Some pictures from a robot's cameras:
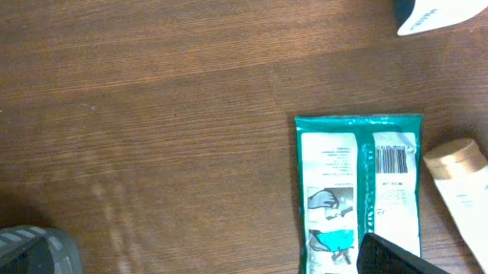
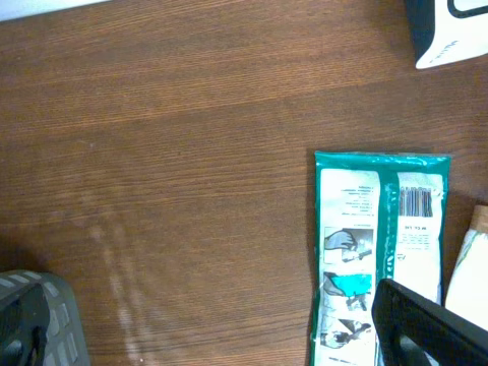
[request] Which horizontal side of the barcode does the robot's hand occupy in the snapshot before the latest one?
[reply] left
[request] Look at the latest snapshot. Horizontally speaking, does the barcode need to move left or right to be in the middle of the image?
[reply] left
